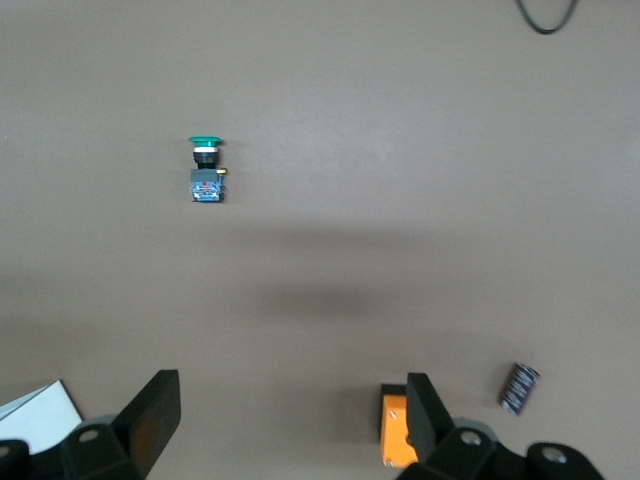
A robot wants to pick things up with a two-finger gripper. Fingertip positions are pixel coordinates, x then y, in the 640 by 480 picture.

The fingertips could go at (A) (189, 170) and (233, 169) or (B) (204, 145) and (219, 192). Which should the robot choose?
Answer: A

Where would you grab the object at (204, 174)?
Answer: [[188, 169], [235, 168]]

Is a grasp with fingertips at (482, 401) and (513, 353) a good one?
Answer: No

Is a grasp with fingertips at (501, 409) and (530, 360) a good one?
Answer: Yes

